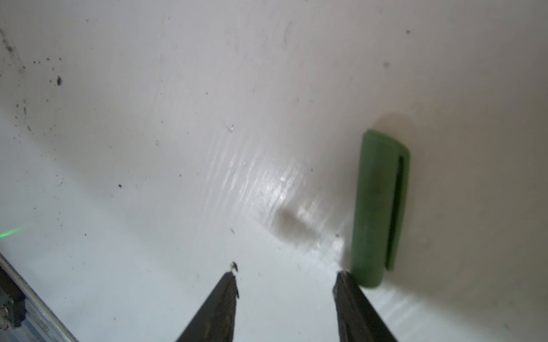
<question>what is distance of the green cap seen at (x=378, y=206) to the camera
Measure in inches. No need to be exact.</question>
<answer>around 3 in</answer>
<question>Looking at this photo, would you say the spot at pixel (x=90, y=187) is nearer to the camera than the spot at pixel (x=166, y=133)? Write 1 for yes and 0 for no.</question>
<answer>0</answer>
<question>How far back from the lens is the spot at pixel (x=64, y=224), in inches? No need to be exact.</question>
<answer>around 8 in</answer>
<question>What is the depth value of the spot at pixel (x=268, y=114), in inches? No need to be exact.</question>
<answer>around 4 in</answer>
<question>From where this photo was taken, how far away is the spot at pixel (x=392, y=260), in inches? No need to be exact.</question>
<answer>around 4 in</answer>
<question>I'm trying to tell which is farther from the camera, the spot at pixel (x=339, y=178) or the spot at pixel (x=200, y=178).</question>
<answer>the spot at pixel (x=200, y=178)</answer>
